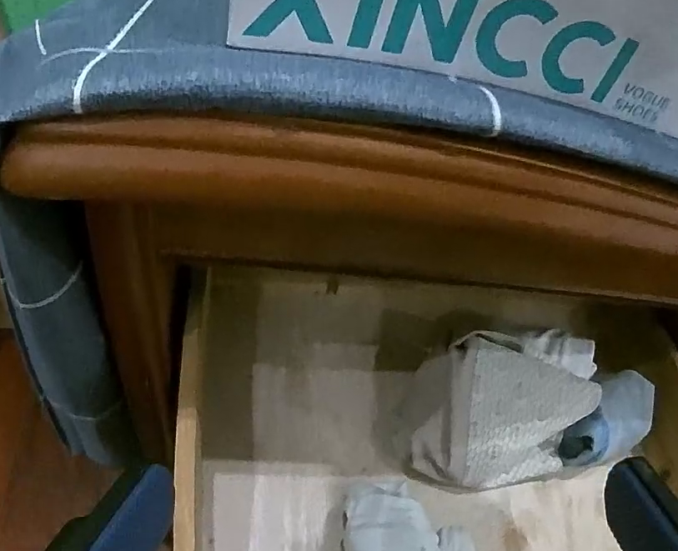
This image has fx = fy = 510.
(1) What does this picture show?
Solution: An open wooden drawer holding a few bundled pieces of pale fabric, beneath a tabletop covered with a grey-blue cloth with white lines.
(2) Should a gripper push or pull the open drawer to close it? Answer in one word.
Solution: Push
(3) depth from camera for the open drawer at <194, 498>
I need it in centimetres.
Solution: about 21.0 cm
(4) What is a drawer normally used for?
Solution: It is used for storing things.
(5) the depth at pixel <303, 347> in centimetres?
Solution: about 35.5 cm
